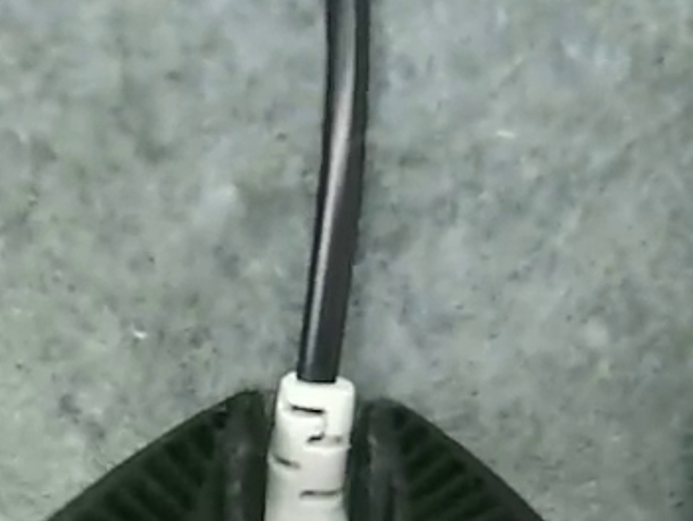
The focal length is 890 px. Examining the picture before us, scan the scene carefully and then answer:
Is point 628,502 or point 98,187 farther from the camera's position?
point 628,502

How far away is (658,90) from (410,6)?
0.033m

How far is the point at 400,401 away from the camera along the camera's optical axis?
120 millimetres

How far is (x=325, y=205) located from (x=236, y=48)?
2.1 cm

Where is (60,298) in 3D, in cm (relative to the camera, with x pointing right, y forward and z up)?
(-3.6, 11.1, -0.5)

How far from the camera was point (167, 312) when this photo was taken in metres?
0.113

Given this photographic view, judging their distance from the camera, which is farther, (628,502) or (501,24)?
(628,502)

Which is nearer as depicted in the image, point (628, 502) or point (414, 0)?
point (414, 0)

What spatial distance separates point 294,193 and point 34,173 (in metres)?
0.031

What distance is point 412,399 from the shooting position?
0.121m

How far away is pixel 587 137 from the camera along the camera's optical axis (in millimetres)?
113

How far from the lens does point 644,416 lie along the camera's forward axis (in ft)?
0.412

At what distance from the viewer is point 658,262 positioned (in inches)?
4.68

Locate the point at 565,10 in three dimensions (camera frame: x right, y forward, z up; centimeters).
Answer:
(2.6, 10.8, 3.0)

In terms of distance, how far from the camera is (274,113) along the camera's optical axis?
107 mm

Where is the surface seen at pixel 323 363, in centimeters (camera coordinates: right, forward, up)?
(-0.3, 10.8, -1.3)

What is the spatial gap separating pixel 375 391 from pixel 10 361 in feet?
0.154

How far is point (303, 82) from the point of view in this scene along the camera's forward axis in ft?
0.350

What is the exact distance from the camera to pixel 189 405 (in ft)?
0.383
